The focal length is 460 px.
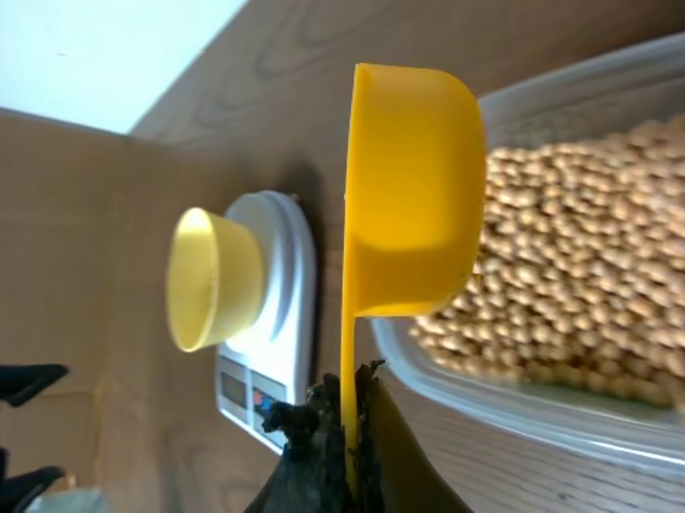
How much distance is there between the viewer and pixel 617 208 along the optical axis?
0.16m

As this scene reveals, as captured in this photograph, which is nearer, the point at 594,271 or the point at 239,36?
the point at 594,271

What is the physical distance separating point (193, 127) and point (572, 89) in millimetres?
620

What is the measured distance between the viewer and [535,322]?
0.18 m

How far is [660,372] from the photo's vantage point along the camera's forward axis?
0.478 feet

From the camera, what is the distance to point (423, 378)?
0.613 ft

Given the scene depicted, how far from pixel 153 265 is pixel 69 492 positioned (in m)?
0.64

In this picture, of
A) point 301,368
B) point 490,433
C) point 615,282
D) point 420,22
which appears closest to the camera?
point 615,282

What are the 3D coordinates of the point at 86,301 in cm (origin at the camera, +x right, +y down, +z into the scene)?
(-58.1, 10.2, 103.6)

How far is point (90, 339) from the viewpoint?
1.04 m

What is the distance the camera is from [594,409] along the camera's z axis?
143mm

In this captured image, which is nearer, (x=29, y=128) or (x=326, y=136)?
(x=326, y=136)

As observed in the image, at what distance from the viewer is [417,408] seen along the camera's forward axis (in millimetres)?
286

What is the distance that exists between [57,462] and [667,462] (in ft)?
3.98

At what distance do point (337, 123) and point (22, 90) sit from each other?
0.81 metres

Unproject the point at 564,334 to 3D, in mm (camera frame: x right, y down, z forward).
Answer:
(81, 28, 170)

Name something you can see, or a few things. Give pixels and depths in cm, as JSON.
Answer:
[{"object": "scoop", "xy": [411, 185], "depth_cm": 9.8}, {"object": "tub", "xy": [568, 426], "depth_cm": 14.4}]

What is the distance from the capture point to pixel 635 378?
5.95 inches
